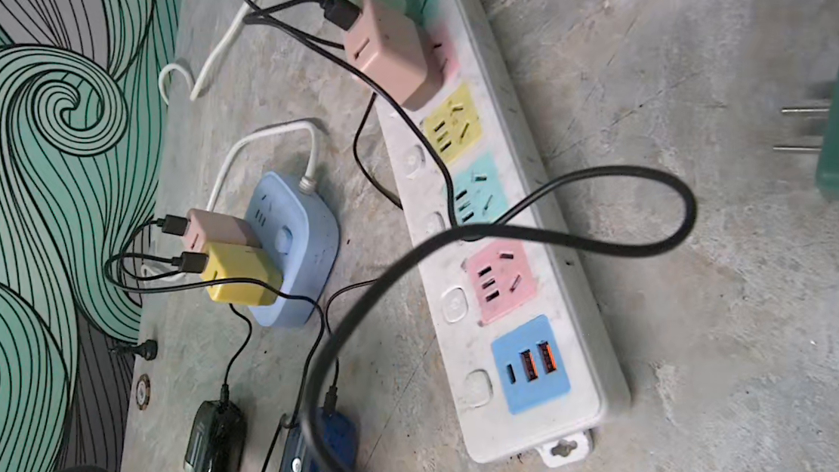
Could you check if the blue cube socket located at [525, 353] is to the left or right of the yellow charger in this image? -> right
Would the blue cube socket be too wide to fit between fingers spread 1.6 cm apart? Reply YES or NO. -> YES
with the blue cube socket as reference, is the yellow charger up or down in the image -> up
